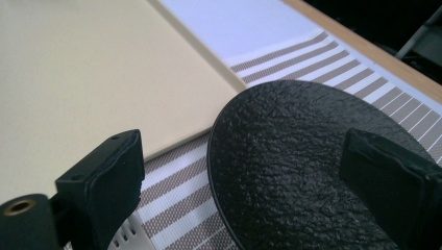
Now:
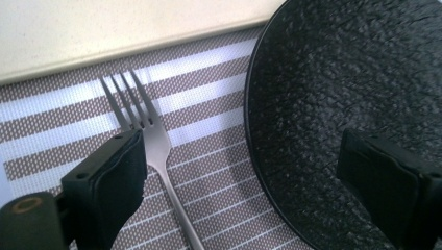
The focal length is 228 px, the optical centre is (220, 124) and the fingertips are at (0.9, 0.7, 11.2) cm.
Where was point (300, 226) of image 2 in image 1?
out of view
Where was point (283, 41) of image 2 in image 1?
[228, 135]
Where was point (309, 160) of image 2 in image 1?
[287, 225]
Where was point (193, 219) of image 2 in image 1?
out of view
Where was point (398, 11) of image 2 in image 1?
[303, 97]
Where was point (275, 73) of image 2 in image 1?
[231, 159]
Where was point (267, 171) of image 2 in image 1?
[250, 244]
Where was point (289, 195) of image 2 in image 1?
out of view
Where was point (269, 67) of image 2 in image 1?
[224, 156]
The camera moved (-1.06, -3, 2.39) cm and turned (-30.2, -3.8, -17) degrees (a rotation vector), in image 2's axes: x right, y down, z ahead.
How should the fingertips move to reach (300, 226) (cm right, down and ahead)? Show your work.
In image 1: out of view, so can't triangulate
Depth by eye ≈ 14.0 cm
Right of the camera = (x − centre x) × depth ÷ focal length = (300 − 220) × 14.0 ÷ 228 = 4.9 cm
Down from the camera = (y − centre y) × depth ÷ focal length = (226 − 124) × 14.0 ÷ 228 = 6.3 cm
Offset = (right, down, depth) − fingertips = (4.9, 6.3, 14.0) − (0.9, 0.7, 11.2) = (4.0, 5.6, 2.8) cm
Is that point where the fingertips would close? no
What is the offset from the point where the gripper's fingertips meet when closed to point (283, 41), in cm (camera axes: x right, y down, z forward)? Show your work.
In image 1: (228, 135)
Lens distortion: small
Without the rotation = (228, 135) rotated by (30.2, 3.8, 17) degrees = (261, 12)
Parallax in y = 12 − 41 = -29 px
Pixels from centre = 12 − 124 = -112 px
Depth = (focal length × move down − pixels from centre × move ahead) ÷ parallax = (228 × (-3) − (-112) × 2.39) ÷ (-29) = (-684 − (-267.68)) ÷ (-29) = -416.32 ÷ (-29) = 14.4 cm
Right of the camera = (x − centre x) × depth ÷ focal length = (283 − 220) × 14.4 ÷ 228 = 4.0 cm
Down from the camera = (y − centre y) × depth ÷ focal length = (41 − 124) × 14.4 ÷ 228 = -5.2 cm
Offset = (right, down, depth) − fingertips = (4.0, -5.2, 14.4) − (0.9, 0.7, 11.2) = (3.1, -5.9, 3.2) cm
Is that point where the fingertips would close? no
